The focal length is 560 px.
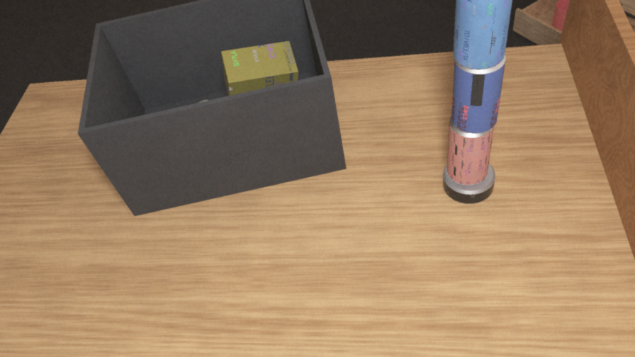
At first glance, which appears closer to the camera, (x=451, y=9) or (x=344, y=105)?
(x=344, y=105)

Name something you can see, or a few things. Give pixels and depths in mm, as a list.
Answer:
- can (468,155): 853 mm
- box (259,67): 962 mm

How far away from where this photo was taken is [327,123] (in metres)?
0.925

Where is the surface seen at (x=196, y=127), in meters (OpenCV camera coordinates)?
(-0.193, -0.081, 0.885)

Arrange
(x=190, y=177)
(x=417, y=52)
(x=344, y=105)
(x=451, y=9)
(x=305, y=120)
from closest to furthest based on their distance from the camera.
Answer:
(x=305, y=120) < (x=190, y=177) < (x=344, y=105) < (x=417, y=52) < (x=451, y=9)

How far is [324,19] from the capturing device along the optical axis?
2.442m

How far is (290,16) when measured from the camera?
1094mm

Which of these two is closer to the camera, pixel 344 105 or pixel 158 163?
pixel 158 163

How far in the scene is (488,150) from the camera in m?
0.859

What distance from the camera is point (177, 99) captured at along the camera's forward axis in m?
1.202

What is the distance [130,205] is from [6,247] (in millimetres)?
251

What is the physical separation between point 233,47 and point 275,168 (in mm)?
300

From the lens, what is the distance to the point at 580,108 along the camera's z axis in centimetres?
103.0

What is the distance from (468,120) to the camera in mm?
798

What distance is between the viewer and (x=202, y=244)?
3.150 feet

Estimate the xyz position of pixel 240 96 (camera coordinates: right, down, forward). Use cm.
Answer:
(-11.8, -12.6, 85.4)

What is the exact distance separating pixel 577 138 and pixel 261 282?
60.8 cm

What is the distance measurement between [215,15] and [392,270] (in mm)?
588
